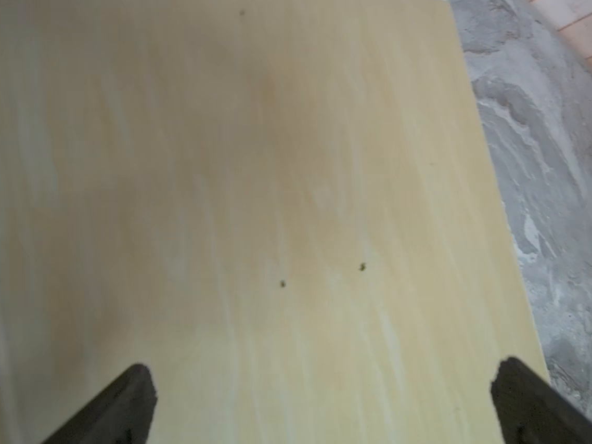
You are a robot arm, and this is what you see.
1. In this wrist-cam shot, is the plywood board at 242,223 on the left or the right side of the fingers?
Left.
2. How much more forward travel do the fingers need to be level with the plywood board at 242,223 (cm)? A rough figure will do. Don't use digits.
Six centimetres.
